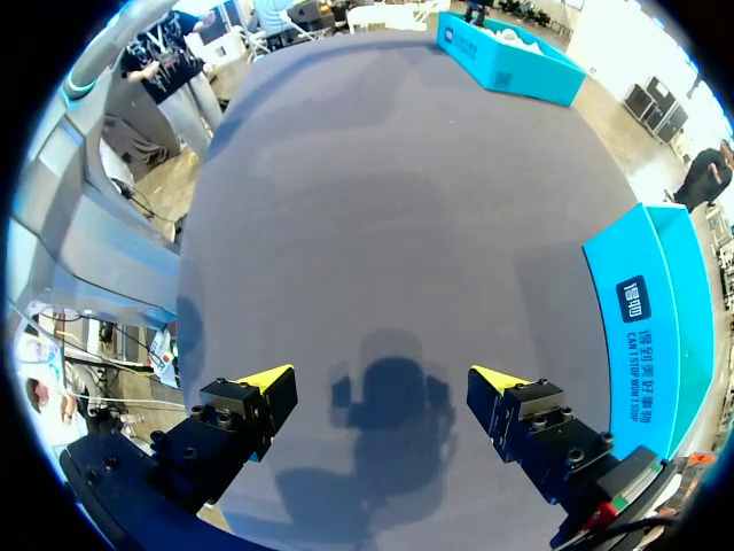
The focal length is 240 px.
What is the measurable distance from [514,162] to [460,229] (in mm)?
180

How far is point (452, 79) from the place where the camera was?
0.399 meters

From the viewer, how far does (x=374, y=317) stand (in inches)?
10.51

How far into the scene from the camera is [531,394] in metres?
0.067

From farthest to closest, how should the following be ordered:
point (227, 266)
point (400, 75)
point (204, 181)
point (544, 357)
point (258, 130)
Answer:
point (400, 75) > point (258, 130) > point (204, 181) > point (227, 266) > point (544, 357)

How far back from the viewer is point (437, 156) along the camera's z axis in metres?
0.326

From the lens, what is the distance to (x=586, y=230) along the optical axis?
11.27 inches

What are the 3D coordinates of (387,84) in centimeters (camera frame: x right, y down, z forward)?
(0.8, -42.9, 39.3)

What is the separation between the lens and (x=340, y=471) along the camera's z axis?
0.715ft

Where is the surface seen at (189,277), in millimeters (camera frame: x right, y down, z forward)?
(-305, -8, 291)

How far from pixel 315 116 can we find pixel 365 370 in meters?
0.442

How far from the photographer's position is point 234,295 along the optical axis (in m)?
0.280

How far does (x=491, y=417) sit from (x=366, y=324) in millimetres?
196

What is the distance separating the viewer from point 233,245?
301 millimetres

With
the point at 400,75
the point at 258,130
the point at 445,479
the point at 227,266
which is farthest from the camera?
the point at 400,75

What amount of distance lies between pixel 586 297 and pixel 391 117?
433mm

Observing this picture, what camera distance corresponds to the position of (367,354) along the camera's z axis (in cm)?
25.7

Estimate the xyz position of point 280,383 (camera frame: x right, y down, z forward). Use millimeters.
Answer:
(-43, 42, 87)

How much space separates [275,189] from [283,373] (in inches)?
12.42

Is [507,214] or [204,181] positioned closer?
[507,214]

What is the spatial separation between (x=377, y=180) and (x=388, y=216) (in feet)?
0.202

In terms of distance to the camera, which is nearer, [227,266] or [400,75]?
[227,266]

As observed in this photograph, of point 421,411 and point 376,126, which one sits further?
point 376,126
